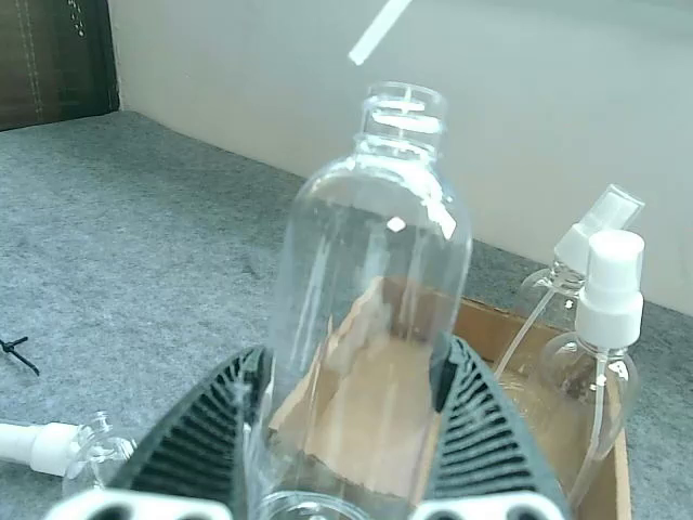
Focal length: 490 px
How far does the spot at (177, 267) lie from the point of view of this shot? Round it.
39 centimeters
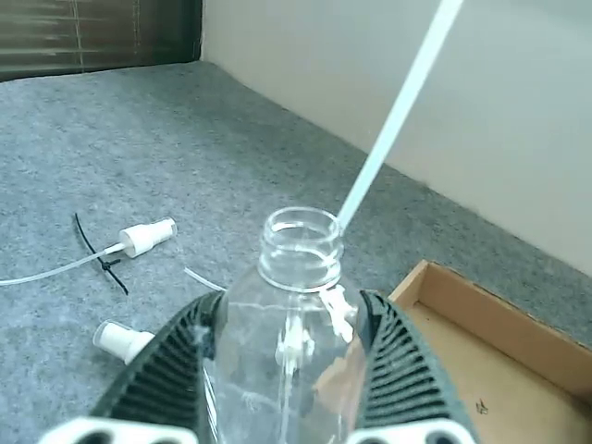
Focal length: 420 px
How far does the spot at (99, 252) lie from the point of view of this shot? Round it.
32 centimeters
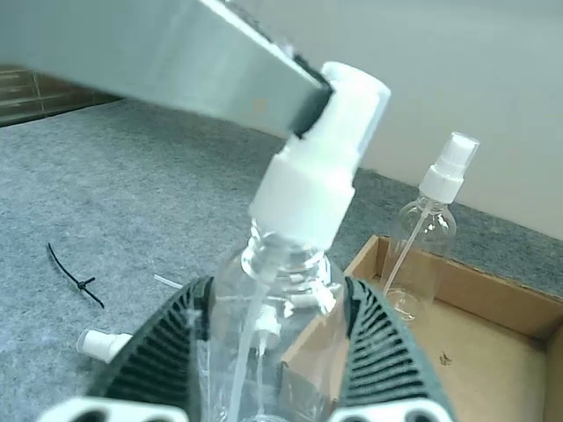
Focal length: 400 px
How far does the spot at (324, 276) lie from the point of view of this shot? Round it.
11 centimeters
